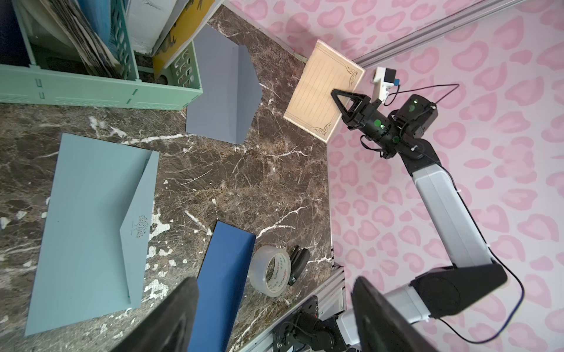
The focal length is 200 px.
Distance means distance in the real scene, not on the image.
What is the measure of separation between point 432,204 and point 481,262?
0.358ft

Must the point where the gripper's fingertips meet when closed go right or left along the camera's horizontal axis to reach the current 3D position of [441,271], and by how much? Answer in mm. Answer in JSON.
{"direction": "right", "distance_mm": 299}

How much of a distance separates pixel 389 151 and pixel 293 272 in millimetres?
371

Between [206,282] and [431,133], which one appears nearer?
[206,282]

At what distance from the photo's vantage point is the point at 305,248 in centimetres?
55.8

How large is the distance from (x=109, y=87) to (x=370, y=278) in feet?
2.883

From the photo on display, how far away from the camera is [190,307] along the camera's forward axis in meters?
0.079

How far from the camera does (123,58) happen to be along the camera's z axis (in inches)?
9.18

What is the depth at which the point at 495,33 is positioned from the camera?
1.662 ft

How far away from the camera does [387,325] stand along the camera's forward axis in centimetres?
6.8

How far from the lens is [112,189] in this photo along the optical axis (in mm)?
279

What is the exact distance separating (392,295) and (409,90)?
1.894 ft

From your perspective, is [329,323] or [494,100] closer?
[329,323]

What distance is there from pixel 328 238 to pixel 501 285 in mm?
441

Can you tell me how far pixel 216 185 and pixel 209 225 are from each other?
0.074 metres

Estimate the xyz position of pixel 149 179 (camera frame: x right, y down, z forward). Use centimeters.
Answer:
(-19.9, 0.6, 31.2)

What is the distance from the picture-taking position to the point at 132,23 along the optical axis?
24.7 cm

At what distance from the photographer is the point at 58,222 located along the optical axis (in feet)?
0.788

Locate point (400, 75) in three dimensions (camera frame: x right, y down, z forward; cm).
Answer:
(41.7, -31.3, 65.4)

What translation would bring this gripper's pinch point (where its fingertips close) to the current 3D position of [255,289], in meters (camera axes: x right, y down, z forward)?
(-0.046, 0.196, 0.359)

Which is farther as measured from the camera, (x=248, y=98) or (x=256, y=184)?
(x=256, y=184)

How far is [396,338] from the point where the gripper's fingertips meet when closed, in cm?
5.0

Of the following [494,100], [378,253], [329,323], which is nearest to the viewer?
[329,323]

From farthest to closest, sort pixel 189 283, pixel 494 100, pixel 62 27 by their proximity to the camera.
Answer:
1. pixel 494 100
2. pixel 62 27
3. pixel 189 283

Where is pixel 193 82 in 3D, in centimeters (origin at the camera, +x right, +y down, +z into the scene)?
(-12.4, -13.2, 29.8)

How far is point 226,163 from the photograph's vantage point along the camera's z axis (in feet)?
1.380

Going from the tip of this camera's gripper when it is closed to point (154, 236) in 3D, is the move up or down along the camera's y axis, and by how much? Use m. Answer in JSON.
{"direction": "down", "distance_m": 0.041}
